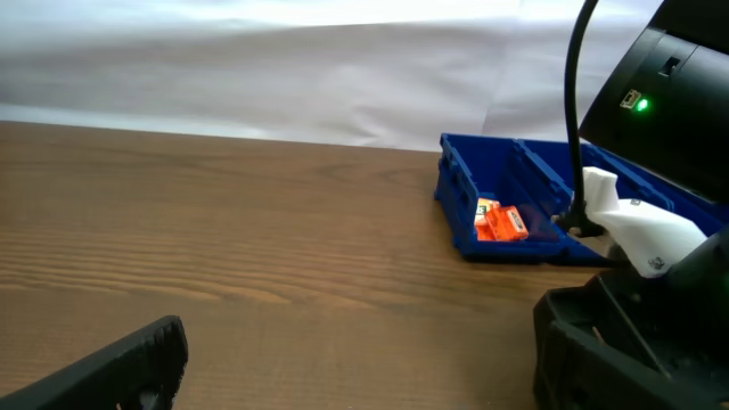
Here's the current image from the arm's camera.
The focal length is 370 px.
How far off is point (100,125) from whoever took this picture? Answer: 61.8 centimetres
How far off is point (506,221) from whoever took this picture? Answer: 39.1 centimetres
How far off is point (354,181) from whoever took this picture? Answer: 52.2 centimetres
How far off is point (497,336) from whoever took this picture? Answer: 31.1 centimetres
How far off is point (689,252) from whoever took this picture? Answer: 18.6 centimetres
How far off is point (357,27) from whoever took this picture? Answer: 52.4 centimetres
